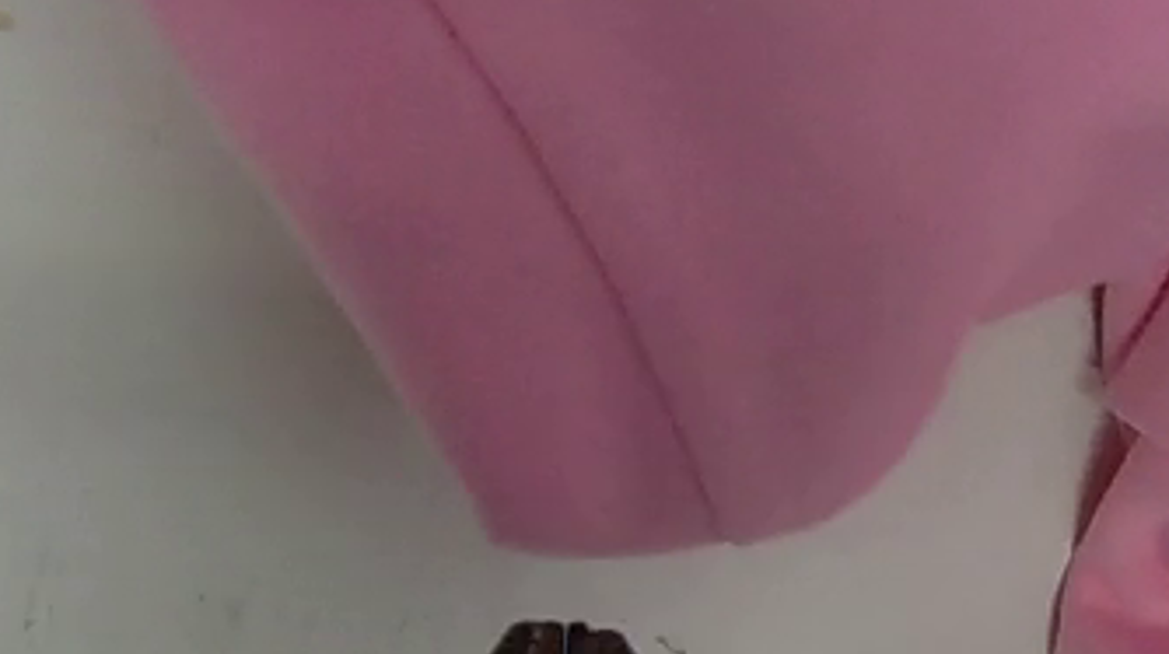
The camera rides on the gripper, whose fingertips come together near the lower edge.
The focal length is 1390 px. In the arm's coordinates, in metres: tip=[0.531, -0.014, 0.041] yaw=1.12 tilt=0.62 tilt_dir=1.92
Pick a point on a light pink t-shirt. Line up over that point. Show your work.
Light pink t-shirt: at (852, 12)
Where the gripper would land: (448, 528)
Offset right in the image ≈ 0.019 m
Offset up in the image ≈ 0.067 m
Image right, in the arm's axes = (cos(yaw), sin(yaw)) = (cos(1.12), sin(1.12)) = (0.436, 0.900)
Image up, in the arm's axes = (-sin(yaw), cos(yaw)) = (-0.900, 0.436)
Move = offset right · image right + offset up · image up = 0.019 · (0.436, 0.900) + 0.067 · (-0.900, 0.436) = (-0.052, 0.046) m
New position = tip + move = (0.531, -0.014) + (-0.052, 0.046) = (0.479, 0.032) m
Distance to move = √((-0.052)² + 0.046²) = 0.069 m
Lined up before the move (within 0.02 m)? 0.069 ≥ 0.02, so no
